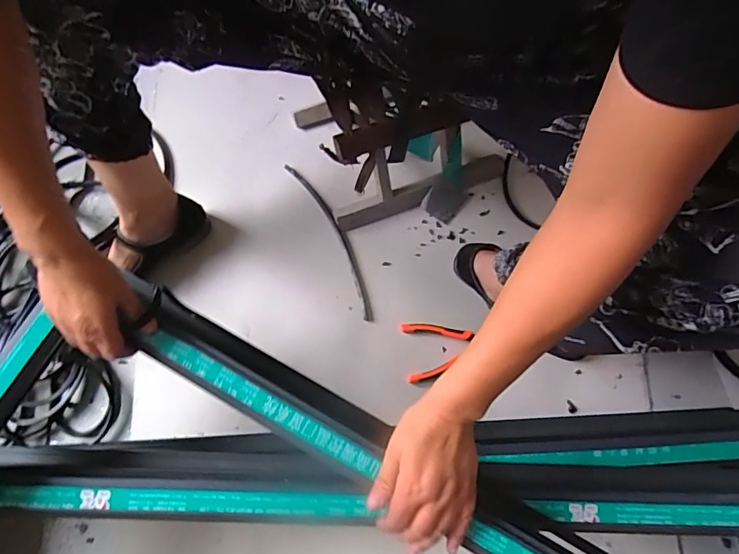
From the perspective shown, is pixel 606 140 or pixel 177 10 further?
pixel 177 10

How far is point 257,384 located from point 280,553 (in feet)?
1.168

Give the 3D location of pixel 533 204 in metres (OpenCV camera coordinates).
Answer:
(0.282, -0.126, 0.845)

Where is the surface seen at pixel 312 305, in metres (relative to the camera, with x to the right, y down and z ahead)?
(-0.097, 0.049, 0.794)

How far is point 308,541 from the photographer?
0.707 meters

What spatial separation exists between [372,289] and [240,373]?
1.133ft

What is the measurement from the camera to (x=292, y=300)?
79.5 centimetres

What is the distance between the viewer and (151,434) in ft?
2.388

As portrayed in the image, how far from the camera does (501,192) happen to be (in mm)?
868

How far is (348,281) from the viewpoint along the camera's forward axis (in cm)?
80.2

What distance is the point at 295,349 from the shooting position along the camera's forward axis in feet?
2.519

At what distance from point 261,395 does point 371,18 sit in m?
0.397

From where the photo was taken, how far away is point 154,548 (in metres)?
0.679

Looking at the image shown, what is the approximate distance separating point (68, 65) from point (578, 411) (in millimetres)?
833

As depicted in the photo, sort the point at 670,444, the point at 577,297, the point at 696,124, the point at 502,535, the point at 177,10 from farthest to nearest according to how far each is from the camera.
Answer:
the point at 670,444, the point at 502,535, the point at 177,10, the point at 577,297, the point at 696,124

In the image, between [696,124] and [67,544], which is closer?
[696,124]

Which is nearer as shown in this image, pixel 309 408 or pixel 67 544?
pixel 309 408

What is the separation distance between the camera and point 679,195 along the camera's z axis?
329 mm

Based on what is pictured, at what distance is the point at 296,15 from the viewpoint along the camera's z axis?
1.531 ft

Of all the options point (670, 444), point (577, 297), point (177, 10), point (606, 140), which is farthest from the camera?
point (670, 444)

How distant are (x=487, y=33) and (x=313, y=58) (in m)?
0.177

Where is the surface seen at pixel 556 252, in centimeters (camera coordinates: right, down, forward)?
(14.6, -1.9, 38.3)

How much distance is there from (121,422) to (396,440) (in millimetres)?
502
